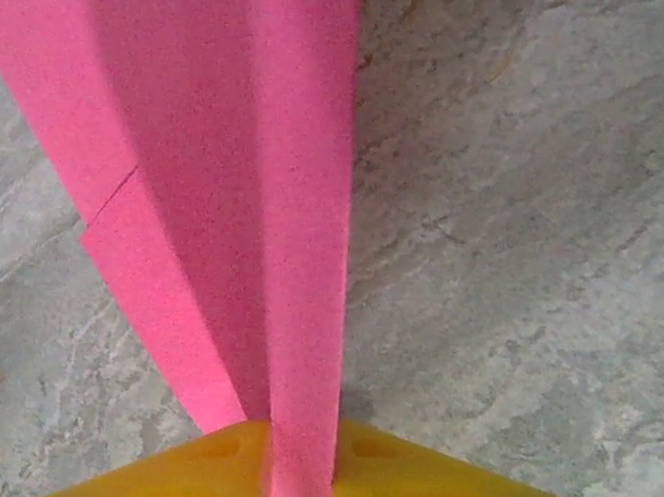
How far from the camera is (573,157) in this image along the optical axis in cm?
9.2

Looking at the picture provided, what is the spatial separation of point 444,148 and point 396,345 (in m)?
0.033

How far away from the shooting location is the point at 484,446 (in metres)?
0.098

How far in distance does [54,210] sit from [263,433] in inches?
2.29

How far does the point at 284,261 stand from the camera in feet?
0.322

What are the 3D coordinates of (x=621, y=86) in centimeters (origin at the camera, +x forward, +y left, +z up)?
(9.0, -4.3, 2.4)

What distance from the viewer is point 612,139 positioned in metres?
0.091

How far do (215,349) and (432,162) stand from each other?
4.9 cm

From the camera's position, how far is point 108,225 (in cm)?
10.3

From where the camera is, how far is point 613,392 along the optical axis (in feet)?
0.310

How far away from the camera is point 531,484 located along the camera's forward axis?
0.097 meters

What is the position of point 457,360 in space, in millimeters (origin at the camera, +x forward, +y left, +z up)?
(97, -20, -18)

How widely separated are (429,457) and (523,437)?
0.027 metres

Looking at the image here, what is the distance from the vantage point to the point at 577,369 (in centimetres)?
9.5
